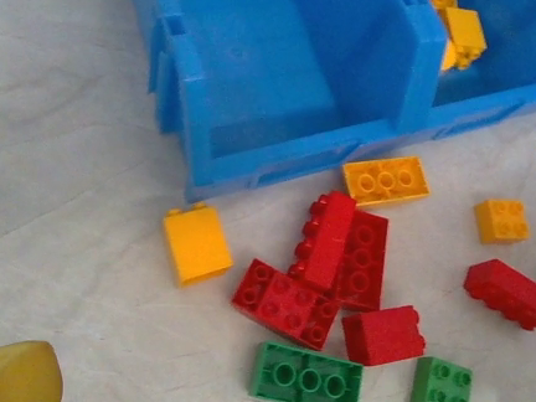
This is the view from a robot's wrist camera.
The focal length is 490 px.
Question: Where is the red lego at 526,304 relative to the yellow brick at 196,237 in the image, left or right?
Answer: right

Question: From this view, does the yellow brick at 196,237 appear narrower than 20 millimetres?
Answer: no

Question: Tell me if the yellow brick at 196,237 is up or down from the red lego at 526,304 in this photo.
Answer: up

